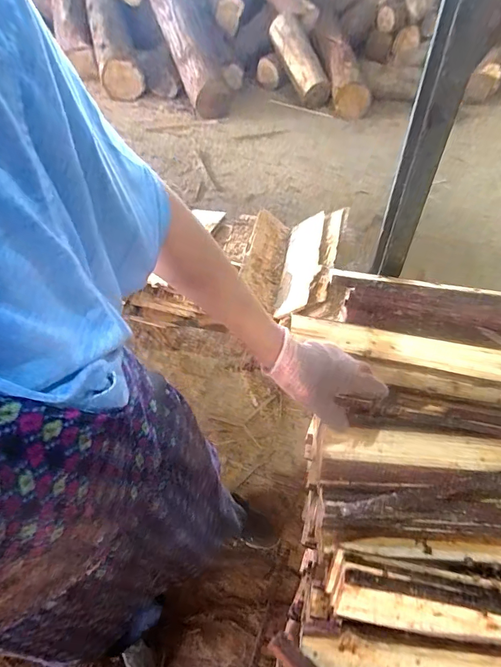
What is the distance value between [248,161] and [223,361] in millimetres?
1569

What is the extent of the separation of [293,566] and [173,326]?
1.095 m

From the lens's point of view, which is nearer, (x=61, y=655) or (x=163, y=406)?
(x=163, y=406)

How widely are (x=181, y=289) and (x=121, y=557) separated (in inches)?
12.59

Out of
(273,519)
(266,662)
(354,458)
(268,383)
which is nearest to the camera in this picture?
(354,458)

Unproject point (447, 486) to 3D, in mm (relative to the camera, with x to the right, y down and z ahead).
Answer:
(292, 226, 523)

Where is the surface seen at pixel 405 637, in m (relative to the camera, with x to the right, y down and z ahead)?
(0.217, 0.425, 0.467)

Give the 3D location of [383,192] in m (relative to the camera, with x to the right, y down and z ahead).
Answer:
(0.777, -0.781, 2.341)

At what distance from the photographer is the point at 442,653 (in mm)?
447

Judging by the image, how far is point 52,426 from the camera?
21.0 cm

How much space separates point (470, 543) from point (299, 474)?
836 mm

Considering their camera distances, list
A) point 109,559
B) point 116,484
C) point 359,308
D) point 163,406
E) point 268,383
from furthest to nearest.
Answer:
point 268,383
point 359,308
point 163,406
point 109,559
point 116,484

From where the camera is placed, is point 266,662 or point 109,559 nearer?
point 109,559

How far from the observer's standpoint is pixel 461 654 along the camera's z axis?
445mm

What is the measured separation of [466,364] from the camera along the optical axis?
63.0cm

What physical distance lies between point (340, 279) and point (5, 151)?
1.818ft

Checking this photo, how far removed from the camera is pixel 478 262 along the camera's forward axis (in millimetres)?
2146

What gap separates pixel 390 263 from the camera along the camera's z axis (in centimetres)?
74.7

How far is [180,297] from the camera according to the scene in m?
1.488

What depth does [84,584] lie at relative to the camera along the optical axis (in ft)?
1.423

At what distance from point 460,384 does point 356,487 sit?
0.814 feet

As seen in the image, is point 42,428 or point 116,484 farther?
point 116,484

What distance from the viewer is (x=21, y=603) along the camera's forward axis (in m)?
0.272
